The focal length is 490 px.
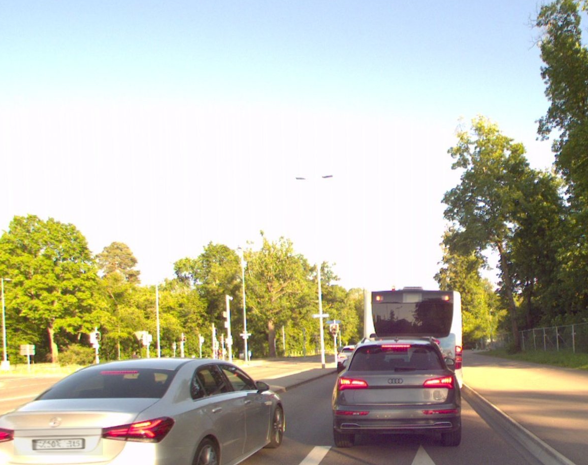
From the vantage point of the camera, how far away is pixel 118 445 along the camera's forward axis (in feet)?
12.9

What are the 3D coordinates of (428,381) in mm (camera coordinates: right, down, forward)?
(1797, 1958, 6238)

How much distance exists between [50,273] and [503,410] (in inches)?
3106

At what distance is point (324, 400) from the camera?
1316 centimetres

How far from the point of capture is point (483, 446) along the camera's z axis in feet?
20.6

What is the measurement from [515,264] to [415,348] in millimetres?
38608

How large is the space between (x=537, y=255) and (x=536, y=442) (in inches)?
1426

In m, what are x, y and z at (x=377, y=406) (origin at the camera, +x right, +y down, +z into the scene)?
(1.08, 2.26, 6.22)

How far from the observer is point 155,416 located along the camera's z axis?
13.8 feet

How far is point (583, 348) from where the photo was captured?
25540 millimetres

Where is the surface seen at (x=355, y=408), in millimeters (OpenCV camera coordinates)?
(815, 2316, 6335)

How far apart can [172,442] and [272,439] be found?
10.1ft

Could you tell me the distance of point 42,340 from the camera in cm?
8568

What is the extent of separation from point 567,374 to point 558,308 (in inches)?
855

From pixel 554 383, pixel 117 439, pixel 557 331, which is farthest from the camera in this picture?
pixel 557 331

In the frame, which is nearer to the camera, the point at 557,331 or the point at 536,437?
the point at 536,437

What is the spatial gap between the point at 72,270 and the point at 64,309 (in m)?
7.94

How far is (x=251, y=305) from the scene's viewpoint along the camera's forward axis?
69.4m

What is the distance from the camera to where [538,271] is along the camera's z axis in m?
36.5

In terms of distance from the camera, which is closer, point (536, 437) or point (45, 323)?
point (536, 437)

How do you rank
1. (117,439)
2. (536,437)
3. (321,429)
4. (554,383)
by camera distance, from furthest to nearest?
(554,383)
(321,429)
(536,437)
(117,439)

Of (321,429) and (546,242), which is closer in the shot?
(321,429)

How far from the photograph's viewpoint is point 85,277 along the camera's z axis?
257 feet
